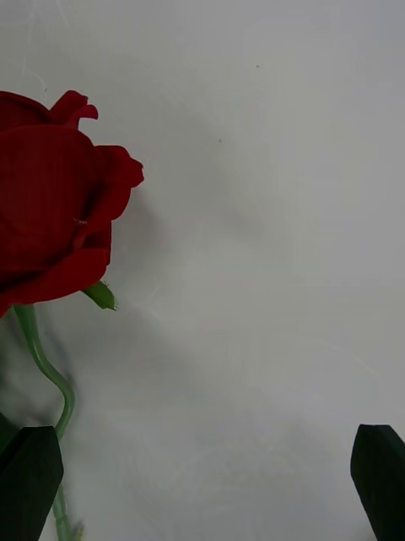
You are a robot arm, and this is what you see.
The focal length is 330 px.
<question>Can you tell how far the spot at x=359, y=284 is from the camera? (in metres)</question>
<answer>~0.166 metres.</answer>
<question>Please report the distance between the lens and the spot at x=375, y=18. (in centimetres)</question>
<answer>~15.0 centimetres.</answer>
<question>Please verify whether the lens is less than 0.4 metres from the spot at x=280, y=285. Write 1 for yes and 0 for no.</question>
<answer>1</answer>
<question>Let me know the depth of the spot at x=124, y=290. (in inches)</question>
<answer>~6.0 inches.</answer>
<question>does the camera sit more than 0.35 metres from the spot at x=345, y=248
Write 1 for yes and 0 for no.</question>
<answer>0</answer>
